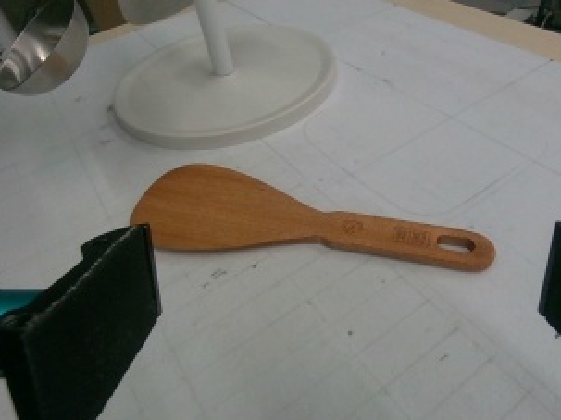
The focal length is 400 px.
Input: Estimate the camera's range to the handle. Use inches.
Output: 8.8 inches.
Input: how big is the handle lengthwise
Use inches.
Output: 3.7 inches.
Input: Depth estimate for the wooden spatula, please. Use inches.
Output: 10.3 inches.
